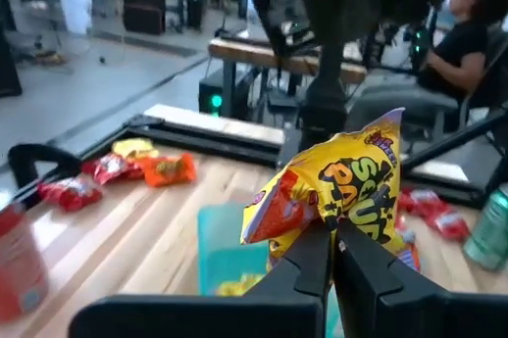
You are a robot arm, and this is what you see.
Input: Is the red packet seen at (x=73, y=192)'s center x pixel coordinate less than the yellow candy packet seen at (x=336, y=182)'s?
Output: yes
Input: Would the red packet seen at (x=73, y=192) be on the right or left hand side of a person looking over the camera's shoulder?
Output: left
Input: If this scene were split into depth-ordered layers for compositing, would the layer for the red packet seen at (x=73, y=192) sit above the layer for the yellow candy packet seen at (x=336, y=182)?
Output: no
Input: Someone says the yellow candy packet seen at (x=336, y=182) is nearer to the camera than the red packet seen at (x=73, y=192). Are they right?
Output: yes
